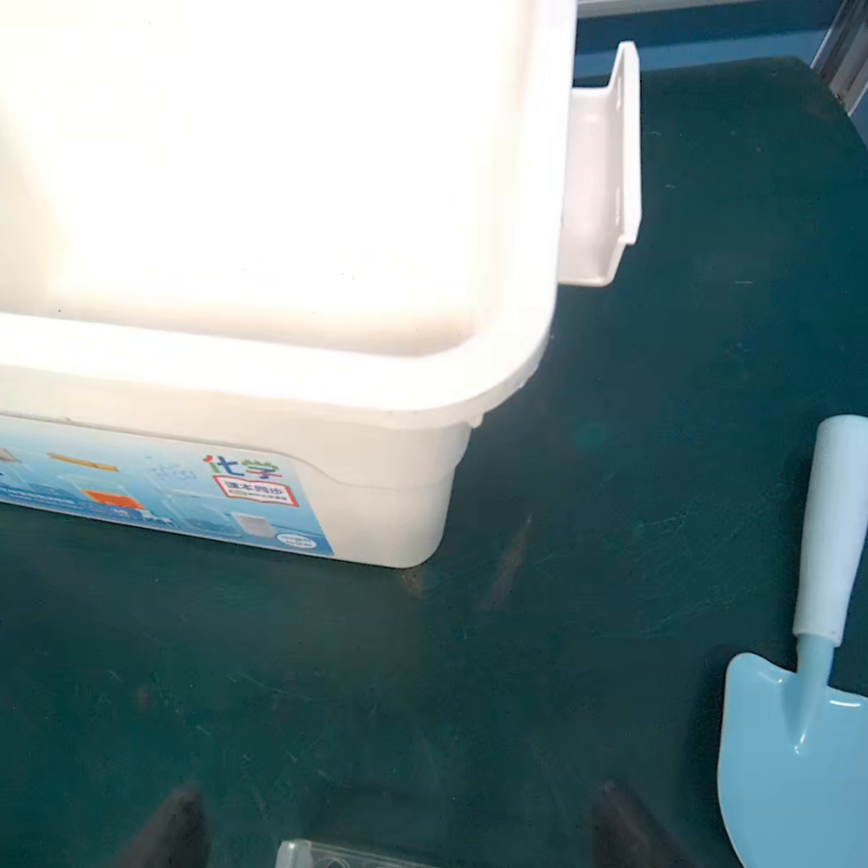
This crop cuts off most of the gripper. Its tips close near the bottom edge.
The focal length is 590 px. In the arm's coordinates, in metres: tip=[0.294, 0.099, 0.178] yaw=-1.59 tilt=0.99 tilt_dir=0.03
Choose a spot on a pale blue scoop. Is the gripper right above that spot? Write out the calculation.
Pale blue scoop: pixel (821, 794)
Going straight down, the gripper lands at: (411, 826)
Gap right in the image ≈ 0.163 m
Gap up in the image ≈ 0.008 m
Image right, in the arm's axes = (cos(yaw), sin(yaw)) = (cos(-1.59), sin(-1.59)) = (-0.019, -1.000)
Image up, in the arm's axes = (-sin(yaw), cos(yaw)) = (1.000, -0.019)
Move = gap right × image right + gap up × image up = 0.163 × (-0.019, -1.000) + 0.008 × (1.000, -0.019) = (0.005, -0.163) m
New position = tip + move = (0.294, 0.099) + (0.005, -0.163) = (0.299, -0.064) m
Length of the move = √(0.005² + (-0.163)²) = 0.163 m
Lined up (within 0.02 m)? 0.163 ≥ 0.02, so no
